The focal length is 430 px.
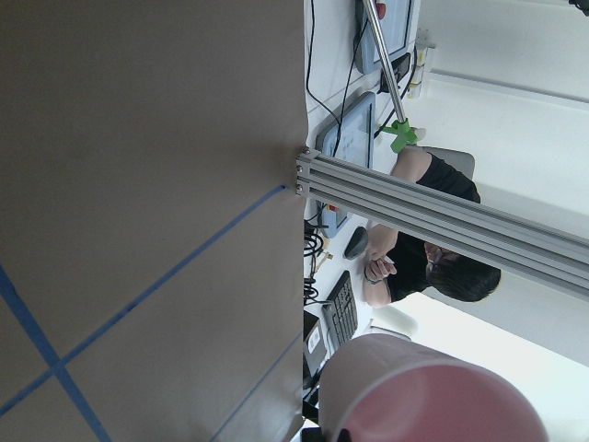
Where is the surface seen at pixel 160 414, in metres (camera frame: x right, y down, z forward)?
(-0.150, 0.214, 0.478)

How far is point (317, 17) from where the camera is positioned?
690mm

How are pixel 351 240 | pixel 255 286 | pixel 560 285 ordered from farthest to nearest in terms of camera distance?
pixel 351 240 > pixel 255 286 > pixel 560 285

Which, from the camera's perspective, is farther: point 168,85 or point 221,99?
point 221,99

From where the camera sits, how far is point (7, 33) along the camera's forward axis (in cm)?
25.7

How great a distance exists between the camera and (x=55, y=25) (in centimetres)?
27.8

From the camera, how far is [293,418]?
811 millimetres

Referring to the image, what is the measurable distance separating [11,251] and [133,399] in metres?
0.21

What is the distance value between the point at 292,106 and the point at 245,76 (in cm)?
9.4

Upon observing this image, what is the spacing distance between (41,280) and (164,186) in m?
0.12

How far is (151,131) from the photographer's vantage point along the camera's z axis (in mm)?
362

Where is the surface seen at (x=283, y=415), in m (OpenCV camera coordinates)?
(-0.020, 0.346, 0.771)

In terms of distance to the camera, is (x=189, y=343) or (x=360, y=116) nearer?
(x=189, y=343)

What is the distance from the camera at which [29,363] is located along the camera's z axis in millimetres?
329

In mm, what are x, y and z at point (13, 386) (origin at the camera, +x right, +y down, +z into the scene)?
(-214, 124, 323)

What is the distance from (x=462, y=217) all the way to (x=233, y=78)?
11.82 inches

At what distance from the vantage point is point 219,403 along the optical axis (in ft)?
1.88

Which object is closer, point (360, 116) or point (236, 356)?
point (236, 356)

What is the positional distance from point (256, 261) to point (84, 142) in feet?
0.91

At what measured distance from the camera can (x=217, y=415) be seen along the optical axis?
579 millimetres

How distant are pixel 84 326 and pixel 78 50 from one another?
21.9 centimetres

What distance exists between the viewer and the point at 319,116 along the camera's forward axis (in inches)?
30.79

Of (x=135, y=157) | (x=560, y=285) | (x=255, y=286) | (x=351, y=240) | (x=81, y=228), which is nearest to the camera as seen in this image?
(x=81, y=228)
